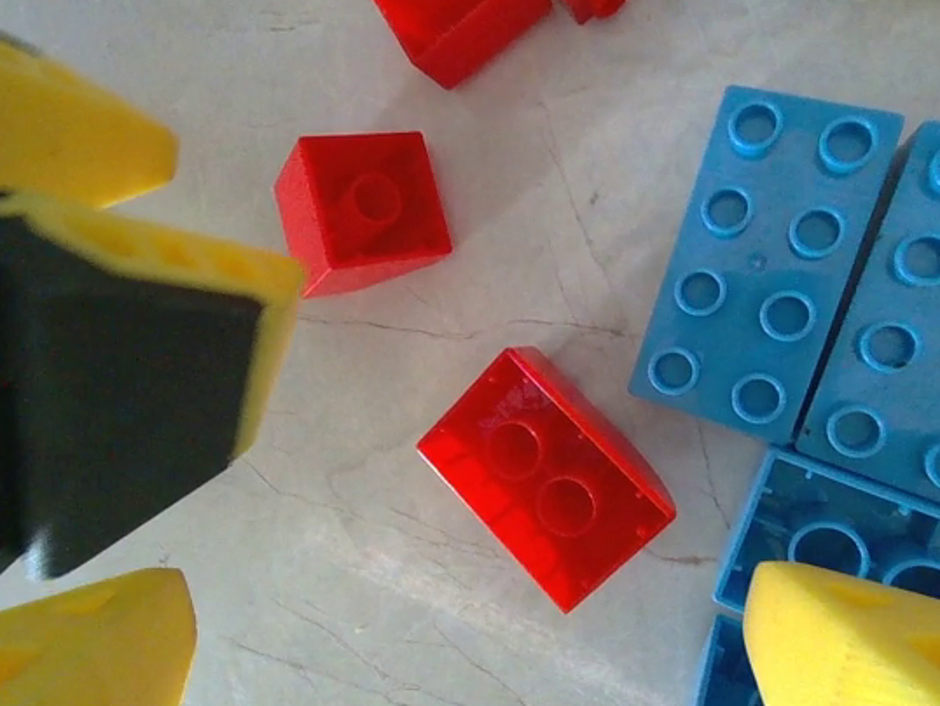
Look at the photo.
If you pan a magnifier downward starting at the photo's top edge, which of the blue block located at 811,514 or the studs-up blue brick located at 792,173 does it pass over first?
the studs-up blue brick

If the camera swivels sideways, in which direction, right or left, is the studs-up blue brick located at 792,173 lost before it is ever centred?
left

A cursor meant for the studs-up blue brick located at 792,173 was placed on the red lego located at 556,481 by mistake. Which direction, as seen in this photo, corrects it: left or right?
right

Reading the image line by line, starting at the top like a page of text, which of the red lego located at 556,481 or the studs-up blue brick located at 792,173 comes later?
the red lego

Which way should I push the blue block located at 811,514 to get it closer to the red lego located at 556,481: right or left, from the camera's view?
left

